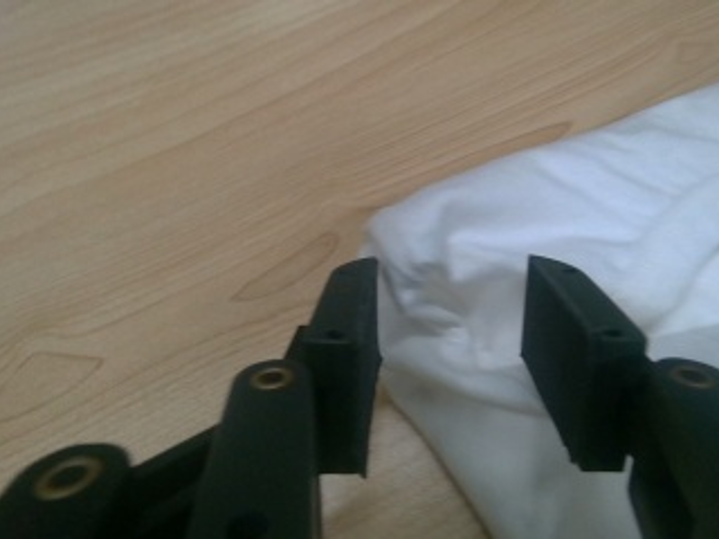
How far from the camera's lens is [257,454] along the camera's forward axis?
57mm

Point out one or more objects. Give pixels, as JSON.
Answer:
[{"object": "white T-shirt", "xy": [654, 212]}]

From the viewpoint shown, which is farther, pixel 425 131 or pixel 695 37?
pixel 695 37

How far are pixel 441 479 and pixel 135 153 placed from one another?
0.14m

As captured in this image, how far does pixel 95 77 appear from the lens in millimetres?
192

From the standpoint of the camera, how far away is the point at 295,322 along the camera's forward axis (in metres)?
0.14

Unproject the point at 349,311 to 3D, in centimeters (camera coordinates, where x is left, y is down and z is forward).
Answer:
(0.1, 0.7, 8.1)

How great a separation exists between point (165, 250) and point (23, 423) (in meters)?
0.06

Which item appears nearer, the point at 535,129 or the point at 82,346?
the point at 82,346

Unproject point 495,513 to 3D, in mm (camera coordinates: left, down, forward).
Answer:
(-27, 48, 94)

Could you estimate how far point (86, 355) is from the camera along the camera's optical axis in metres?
0.14

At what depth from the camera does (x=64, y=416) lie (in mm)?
133

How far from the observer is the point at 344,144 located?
0.17m

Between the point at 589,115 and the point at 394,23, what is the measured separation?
8.9 centimetres

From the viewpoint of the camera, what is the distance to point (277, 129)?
177mm

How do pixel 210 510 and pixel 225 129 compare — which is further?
pixel 225 129

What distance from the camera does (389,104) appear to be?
18.1 cm

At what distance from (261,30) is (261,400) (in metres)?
0.18
